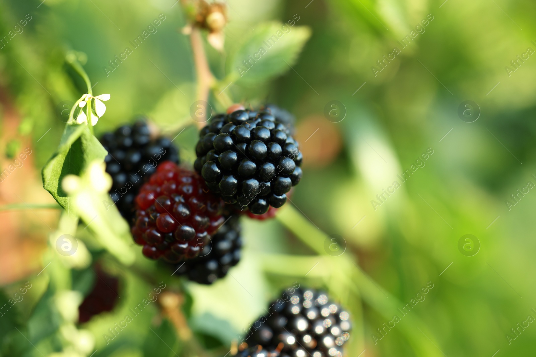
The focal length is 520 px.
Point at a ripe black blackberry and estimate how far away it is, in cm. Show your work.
Pixel: (249, 159)
Endpoints: (203, 127), (289, 188)
Size in pixels = √((289 - 203)² + (188 - 127)²) = 105 px
Actual size ≈ 1.9 cm
Distance from the camera = focal length · actual size / size in pixels = 520 · 1.9 / 105 = 9.4 cm
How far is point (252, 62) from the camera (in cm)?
12.3
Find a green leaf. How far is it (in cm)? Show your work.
Pixel: (71, 159)
Endpoints: (50, 193), (88, 129)
Size in pixels = √((88 - 50)² + (193 - 129)²) = 74 px
Actual size ≈ 1.2 cm
Distance from the camera = focal length · actual size / size in pixels = 520 · 1.2 / 74 = 8.4 cm
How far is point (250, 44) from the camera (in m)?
0.122
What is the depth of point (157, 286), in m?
0.121
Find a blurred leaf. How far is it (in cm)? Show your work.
Pixel: (101, 211)
Endpoints: (84, 130), (127, 264)
Size in pixels = √((127 - 84)² + (264 - 130)²) = 141 px
Actual size ≈ 2.7 cm
Distance from the camera = focal length · actual size / size in pixels = 520 · 2.7 / 141 = 10.0 cm
